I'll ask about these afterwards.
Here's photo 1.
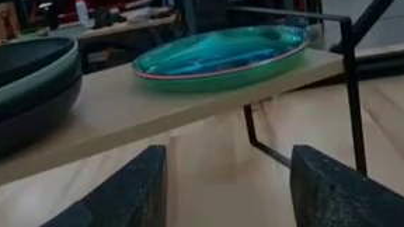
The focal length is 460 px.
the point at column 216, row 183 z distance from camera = 0.519 m
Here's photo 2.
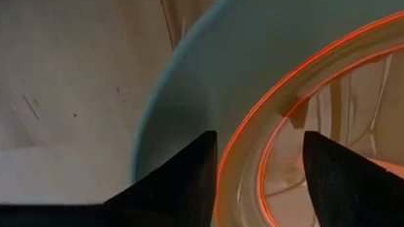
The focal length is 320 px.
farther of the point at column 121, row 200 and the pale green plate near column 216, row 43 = The pale green plate near column 216, row 43
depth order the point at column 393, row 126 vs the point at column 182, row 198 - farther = The point at column 393, row 126
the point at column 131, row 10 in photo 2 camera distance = 0.103 m
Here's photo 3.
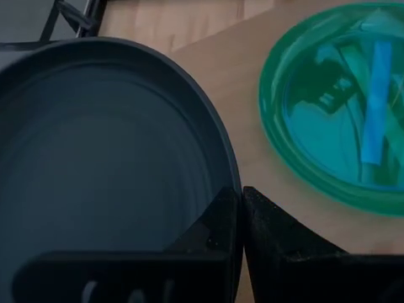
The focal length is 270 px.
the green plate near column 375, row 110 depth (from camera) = 0.171 m
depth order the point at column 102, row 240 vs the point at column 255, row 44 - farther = The point at column 255, row 44
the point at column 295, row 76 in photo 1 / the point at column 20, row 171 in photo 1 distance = 0.209 m
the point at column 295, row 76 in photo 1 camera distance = 0.353 m
